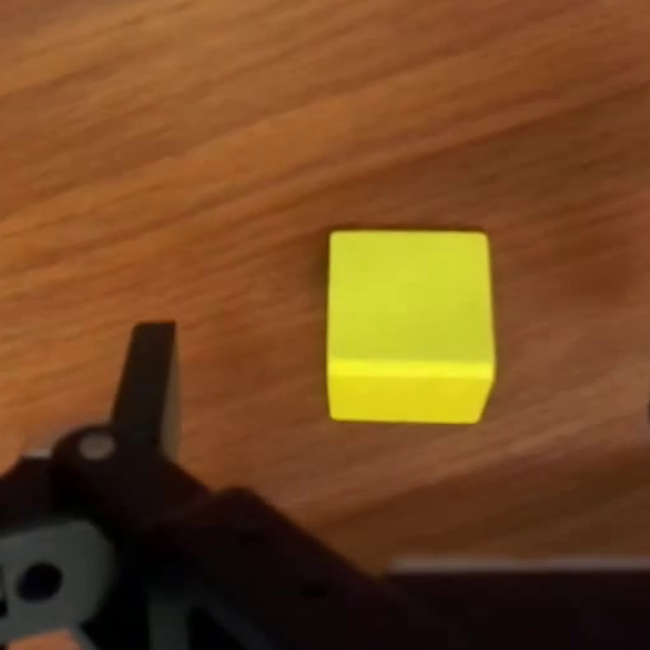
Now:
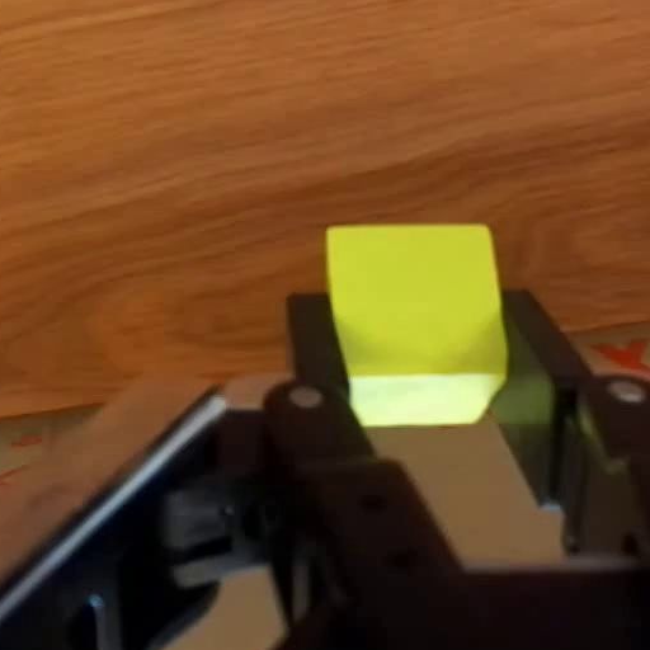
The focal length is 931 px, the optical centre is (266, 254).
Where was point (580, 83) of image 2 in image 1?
out of view
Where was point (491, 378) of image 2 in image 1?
moved
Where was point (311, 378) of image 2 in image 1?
on the gripper
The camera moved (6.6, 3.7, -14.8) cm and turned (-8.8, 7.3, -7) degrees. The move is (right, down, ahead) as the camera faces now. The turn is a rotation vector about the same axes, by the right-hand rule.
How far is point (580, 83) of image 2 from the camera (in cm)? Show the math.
Same point in image 1: out of view, so can't triangulate
Depth ≈ 32.8 cm
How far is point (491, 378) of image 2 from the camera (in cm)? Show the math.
Same point in image 1: it moved, so can't triangulate
Depth ≈ 15.8 cm
